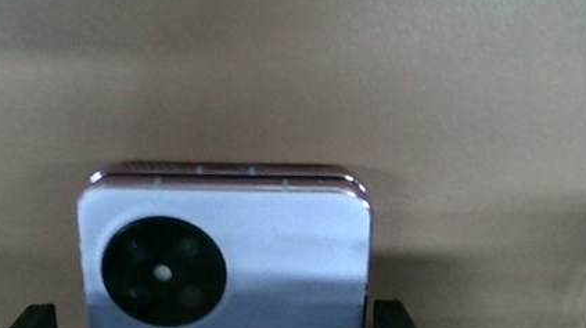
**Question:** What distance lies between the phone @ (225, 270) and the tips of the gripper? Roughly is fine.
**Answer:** About 4 centimetres straight-line.

